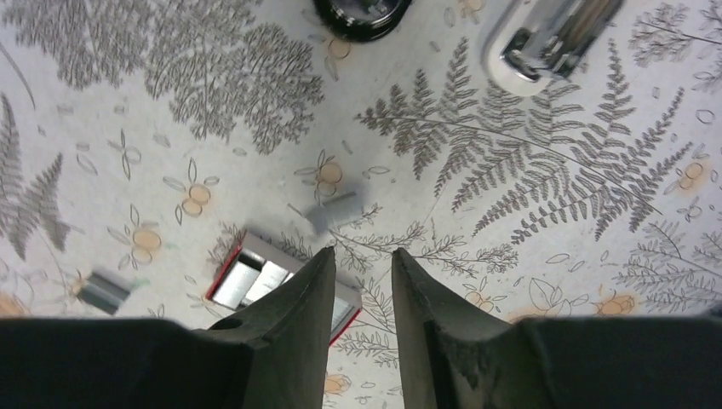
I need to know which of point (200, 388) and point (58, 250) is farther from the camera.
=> point (58, 250)
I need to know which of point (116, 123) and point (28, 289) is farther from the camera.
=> point (28, 289)
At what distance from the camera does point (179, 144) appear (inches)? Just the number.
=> 6.2
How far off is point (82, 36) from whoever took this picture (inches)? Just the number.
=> 5.5
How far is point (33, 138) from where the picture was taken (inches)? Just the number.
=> 6.0
